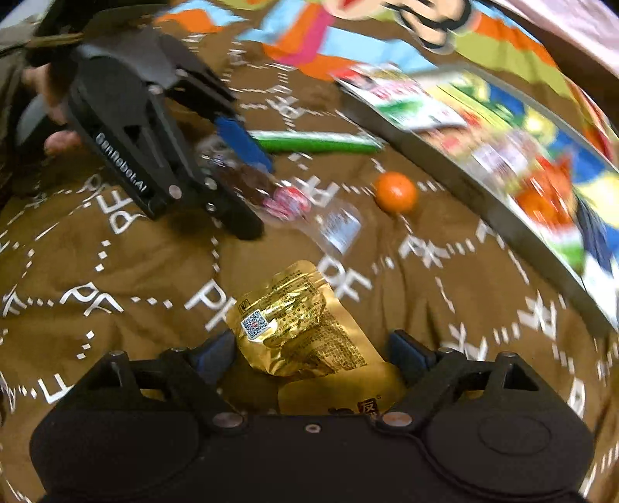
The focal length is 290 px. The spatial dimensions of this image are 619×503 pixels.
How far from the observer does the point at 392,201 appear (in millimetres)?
206

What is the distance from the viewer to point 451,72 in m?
0.33

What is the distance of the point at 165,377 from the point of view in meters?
0.07

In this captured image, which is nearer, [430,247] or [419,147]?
[430,247]

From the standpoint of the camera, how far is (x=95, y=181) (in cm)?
19.0

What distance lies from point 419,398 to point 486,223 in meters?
0.18

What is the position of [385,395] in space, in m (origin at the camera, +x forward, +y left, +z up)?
(0.113, -0.031, -0.055)

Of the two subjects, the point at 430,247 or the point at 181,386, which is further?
the point at 430,247

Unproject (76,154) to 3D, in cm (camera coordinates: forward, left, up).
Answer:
(18.9, 22.3, 10.6)

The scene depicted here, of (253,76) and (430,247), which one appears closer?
(430,247)

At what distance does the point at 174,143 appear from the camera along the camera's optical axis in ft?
0.38

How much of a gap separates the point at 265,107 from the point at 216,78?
3.65 inches

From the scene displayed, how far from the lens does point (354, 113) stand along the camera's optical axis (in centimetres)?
28.8

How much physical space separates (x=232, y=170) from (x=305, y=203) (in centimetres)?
5.9

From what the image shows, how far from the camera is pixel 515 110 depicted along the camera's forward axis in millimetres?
294

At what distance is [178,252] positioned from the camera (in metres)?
0.16

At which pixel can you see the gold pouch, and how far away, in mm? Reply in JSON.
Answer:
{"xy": [298, 329], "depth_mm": 123}

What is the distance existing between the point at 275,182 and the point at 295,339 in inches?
4.56
